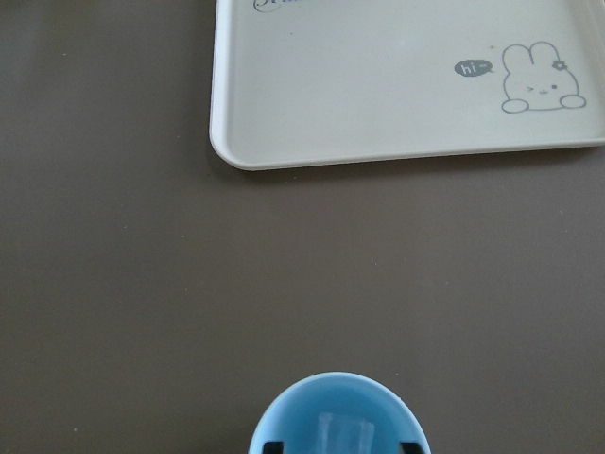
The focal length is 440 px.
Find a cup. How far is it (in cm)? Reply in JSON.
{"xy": [285, 427], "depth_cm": 21.8}
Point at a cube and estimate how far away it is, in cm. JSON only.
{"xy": [342, 438], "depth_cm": 23.7}
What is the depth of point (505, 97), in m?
0.326
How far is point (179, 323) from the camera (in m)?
0.289
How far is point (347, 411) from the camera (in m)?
0.231
